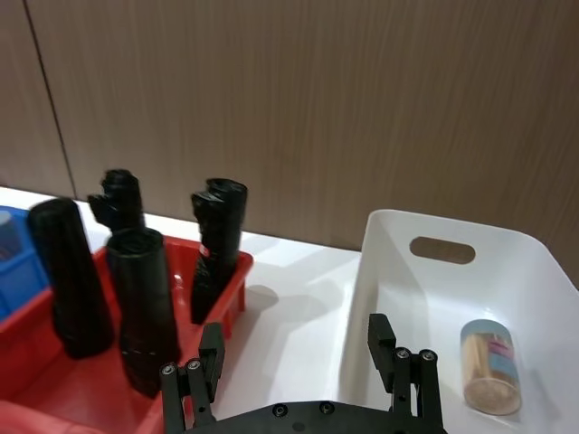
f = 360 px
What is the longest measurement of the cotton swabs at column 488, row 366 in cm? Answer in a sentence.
My estimate is 8.7 centimeters.
